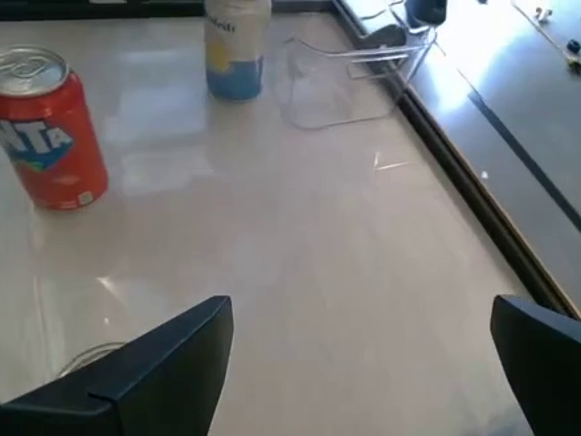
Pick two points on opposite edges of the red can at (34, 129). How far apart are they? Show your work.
True span ≈ 6.4 cm
Opposite edges: (2, 146), (85, 104)
Apparent span = √((85 − 2)² + (146 − 104)²) = 93 px
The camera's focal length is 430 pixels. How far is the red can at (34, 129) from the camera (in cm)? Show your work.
Depth = focal length × true span / apparent span = 430 × 6.4 / 93 = 29.6 cm
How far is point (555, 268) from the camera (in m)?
1.66
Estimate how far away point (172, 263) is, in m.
0.37
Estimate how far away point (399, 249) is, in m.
0.43
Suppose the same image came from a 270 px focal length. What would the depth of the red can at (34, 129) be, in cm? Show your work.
Depth = focal length × true span / apparent span = 270 × 6.4 / 93 = 18.6 cm
